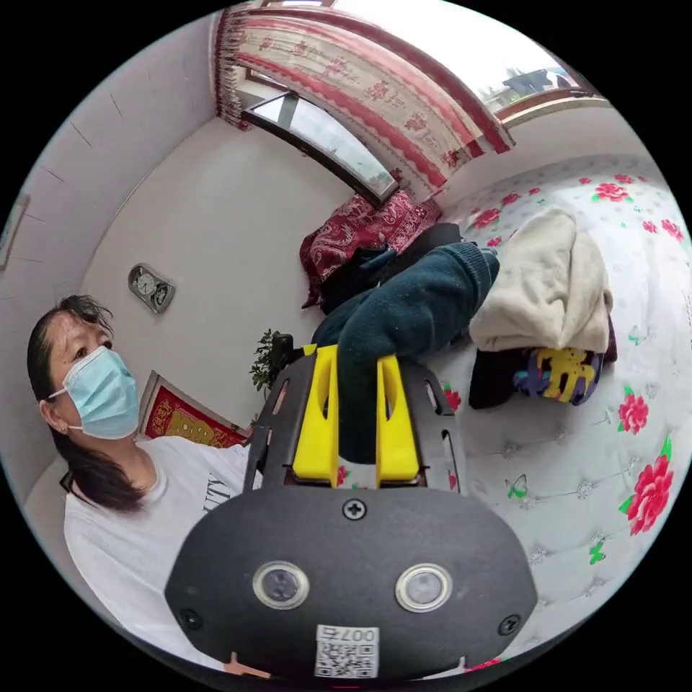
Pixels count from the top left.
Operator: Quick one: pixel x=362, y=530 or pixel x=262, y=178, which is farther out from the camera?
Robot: pixel x=262, y=178
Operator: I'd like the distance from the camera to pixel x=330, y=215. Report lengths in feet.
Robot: 5.5 ft
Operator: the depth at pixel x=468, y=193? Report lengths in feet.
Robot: 3.6 ft
